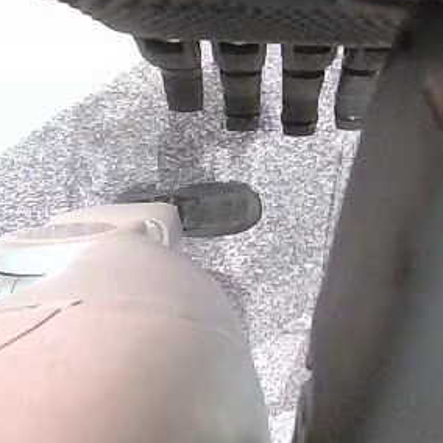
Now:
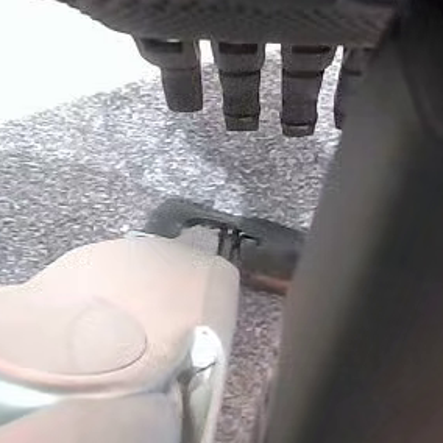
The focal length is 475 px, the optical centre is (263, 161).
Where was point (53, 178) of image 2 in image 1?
[22, 208]
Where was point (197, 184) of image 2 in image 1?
[138, 174]
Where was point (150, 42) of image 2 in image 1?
on the gripper
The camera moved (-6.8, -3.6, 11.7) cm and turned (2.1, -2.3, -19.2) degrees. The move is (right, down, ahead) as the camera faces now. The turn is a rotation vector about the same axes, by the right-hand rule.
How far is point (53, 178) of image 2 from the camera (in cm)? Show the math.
Match in image 1: (22, 208)
Lens distortion: small
Corrected for the turn = (22, 208) rotated by (-2.1, 2.3, 19.2) degrees = (40, 147)
Disparity in y = 147 - 178 = -31 px
Pixels from centre = 147 - 161 = -14 px
Depth = (focal length × move down - pixels from centre × move ahead) / disparity = (475 × (-3.6) - (-14) × 11.7) / (-31) = (-1710 - (-163.8)) / (-31) = -1546.2 / (-31) = 49.9 cm
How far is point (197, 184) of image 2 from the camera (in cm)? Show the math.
Match in image 1: (138, 174)
Lens distortion: small
Corrected for the turn = (138, 174) rotated by (-2.1, 2.3, 19.2) degrees = (158, 153)
Disparity in x = 158 - 197 = -39 px
Pixels from centre = 158 - 263 = -105 px
Depth = (focal length × move right - pixels from centre × move ahead) / disparity = (475 × (-6.8) - (-105) × 11.7) / (-39) = (-3230 - (-1228.5)) / (-39) = -2001.5 / (-39) = 51.3 cm
